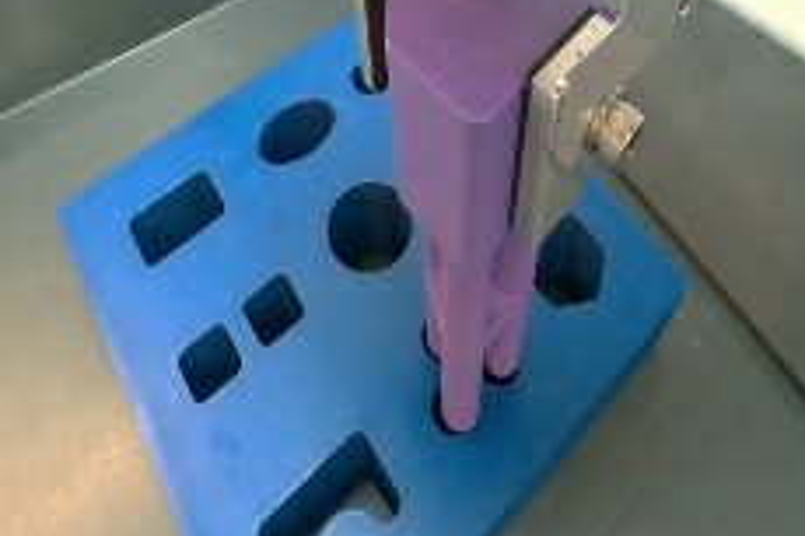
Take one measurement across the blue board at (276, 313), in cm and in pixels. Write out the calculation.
Physical size ~ 24.1 cm
Edge pixels: (108, 173), (512, 509)
Size in the image = sqrt((512 - 108)**2 + (509 - 173)**2) = 525 px
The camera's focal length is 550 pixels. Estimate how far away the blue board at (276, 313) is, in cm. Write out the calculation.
Distance from the camera = focal length * physical size / size in the image = 550 * 24.1 / 525 = 25.2 cm
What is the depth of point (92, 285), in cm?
25.7
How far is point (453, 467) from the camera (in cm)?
22.3
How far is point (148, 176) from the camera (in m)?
0.288
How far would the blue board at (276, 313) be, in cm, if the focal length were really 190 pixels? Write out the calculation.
Distance from the camera = focal length * physical size / size in the image = 190 * 24.1 / 525 = 8.7 cm
